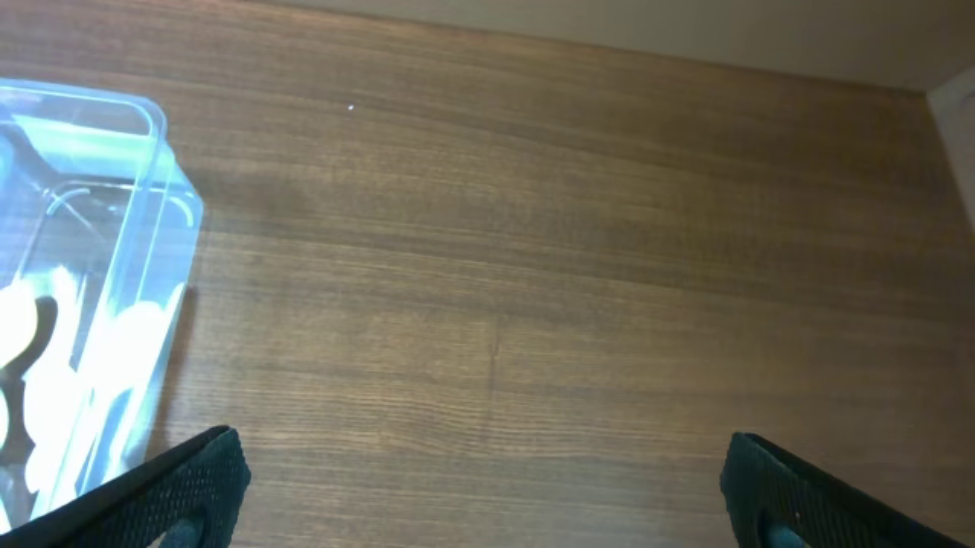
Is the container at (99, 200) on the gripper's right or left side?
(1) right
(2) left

(2) left

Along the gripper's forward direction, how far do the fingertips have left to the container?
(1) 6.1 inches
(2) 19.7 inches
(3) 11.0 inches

(3) 11.0 inches

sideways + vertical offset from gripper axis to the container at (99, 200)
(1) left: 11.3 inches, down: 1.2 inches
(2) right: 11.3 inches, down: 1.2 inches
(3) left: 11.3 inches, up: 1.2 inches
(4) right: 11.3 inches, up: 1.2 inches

(1) left: 11.3 inches, down: 1.2 inches

